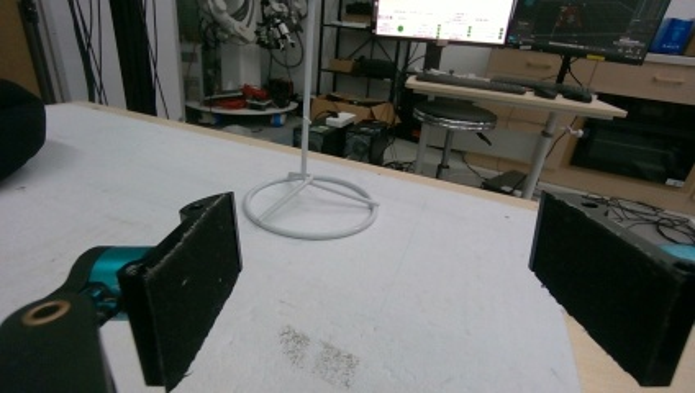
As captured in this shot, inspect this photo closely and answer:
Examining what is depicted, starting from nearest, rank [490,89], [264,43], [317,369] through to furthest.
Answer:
[317,369]
[490,89]
[264,43]

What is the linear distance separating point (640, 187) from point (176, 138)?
2624 mm

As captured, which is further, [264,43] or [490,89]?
[264,43]

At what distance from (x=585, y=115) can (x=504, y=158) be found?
46.34 inches

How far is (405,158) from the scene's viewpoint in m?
2.54

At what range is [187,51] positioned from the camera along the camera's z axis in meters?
2.74

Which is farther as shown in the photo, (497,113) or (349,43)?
(349,43)

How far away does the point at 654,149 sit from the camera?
2.11m

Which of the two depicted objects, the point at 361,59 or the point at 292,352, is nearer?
the point at 292,352

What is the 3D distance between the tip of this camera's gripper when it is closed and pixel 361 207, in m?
0.27

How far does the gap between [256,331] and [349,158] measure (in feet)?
5.54

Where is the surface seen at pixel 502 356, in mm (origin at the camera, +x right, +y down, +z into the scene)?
(95, 98, 217)

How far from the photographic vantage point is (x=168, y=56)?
201.9 centimetres

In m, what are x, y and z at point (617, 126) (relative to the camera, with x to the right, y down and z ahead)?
(1.644, -0.420, 2.152)

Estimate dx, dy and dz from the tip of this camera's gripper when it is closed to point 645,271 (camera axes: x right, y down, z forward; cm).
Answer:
(4.6, 0.7, -4.8)

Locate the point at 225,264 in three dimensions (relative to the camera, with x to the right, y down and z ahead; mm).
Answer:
(-29, 17, 86)

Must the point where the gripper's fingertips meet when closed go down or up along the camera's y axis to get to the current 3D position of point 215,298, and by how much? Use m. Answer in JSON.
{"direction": "down", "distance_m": 0.017}

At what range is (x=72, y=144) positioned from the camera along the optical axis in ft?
1.53

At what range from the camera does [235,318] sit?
0.22 metres

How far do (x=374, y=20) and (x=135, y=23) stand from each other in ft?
3.27

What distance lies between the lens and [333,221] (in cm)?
34.7

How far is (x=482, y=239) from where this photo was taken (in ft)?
1.12

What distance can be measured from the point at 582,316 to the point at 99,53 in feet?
5.07

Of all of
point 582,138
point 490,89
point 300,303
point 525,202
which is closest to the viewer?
point 300,303

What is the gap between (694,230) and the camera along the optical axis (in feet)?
6.32

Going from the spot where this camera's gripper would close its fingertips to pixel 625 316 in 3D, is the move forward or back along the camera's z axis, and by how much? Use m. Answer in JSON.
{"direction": "back", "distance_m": 0.043}

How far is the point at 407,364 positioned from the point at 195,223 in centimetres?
17.4
